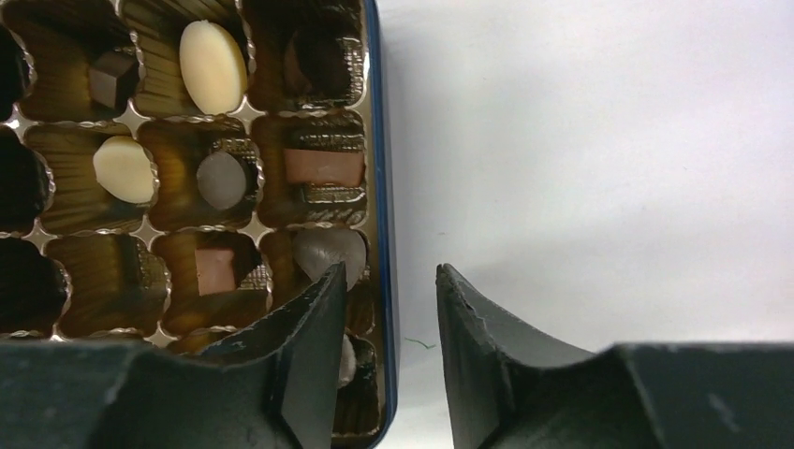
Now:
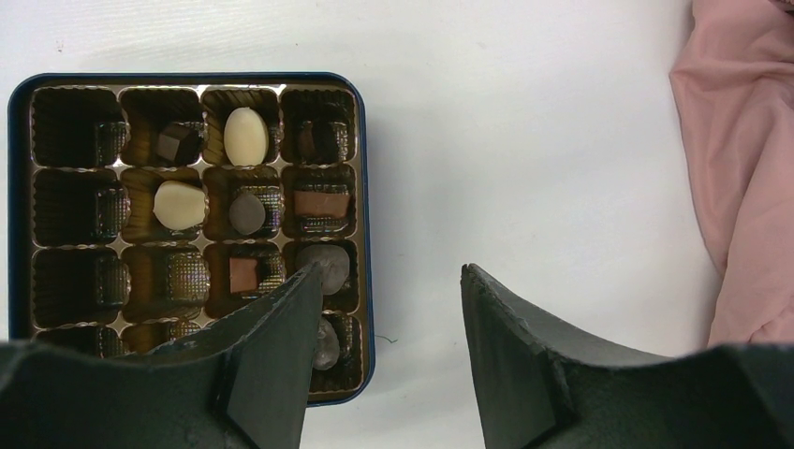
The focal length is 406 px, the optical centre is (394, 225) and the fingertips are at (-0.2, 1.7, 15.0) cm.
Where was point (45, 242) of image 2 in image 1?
out of view
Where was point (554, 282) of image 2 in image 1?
[668, 274]
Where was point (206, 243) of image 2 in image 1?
[154, 235]
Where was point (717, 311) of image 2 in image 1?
out of view
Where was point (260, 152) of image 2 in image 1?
[234, 91]
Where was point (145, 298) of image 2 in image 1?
[105, 296]
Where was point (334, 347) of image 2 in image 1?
[350, 365]
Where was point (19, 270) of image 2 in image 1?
out of view
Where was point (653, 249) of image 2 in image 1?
out of view
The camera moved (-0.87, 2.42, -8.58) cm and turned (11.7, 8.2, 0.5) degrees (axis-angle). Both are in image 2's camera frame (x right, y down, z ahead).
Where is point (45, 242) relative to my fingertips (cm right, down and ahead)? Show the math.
Match in image 1: out of view, so can't triangulate
Depth by eye ≈ 21.1 cm
Right of the camera ≈ -18.4 cm
Down from the camera ≈ 0.9 cm
From the fingertips = (right, down, depth) - fingertips = (-18.4, 0.9, 21.1) - (-0.2, 1.7, 15.0) = (-18.2, -0.8, 6.1) cm
Is that point where the fingertips would close? no
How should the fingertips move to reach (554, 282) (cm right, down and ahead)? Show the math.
Match in image 1: (668, 274)
Lens distortion: small
Corrected for the turn = (668, 274) rotated by (-11.7, -8.2, -0.5) degrees = (601, 352)
Shift in y = 352 - 282 = 70 px
Pixels from centre = 352 - 225 = 127 px
Depth = (focal length * move down - pixels from centre * move ahead) / shift = (406 * 2.42 - 127 * (-8.58)) / 70 = (982.52 - (-1089.66)) / 70 = 2072.18 / 70 = 29.6 cm
Right of the camera = (x - centre x) * depth / focal length = (554 - 394) * 29.6 / 406 = 11.7 cm
Down from the camera = (y - centre y) * depth / focal length = (282 - 225) * 29.6 / 406 = 4.2 cm
From the fingertips = (right, down, depth) - fingertips = (11.7, 4.2, 29.6) - (-0.2, 1.7, 15.0) = (11.9, 2.5, 14.6) cm
Is that point where the fingertips would close? no
